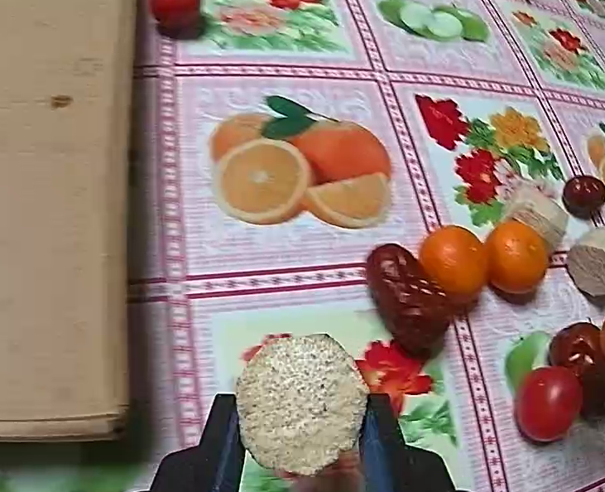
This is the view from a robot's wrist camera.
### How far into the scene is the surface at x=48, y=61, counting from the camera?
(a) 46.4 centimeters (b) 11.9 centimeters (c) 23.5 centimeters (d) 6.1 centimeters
c

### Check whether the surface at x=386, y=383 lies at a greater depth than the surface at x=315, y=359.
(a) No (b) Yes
b

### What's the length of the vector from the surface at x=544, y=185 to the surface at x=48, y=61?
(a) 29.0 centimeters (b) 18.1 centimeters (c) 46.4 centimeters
a

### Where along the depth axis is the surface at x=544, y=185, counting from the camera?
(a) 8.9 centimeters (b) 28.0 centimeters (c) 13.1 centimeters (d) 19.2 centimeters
b

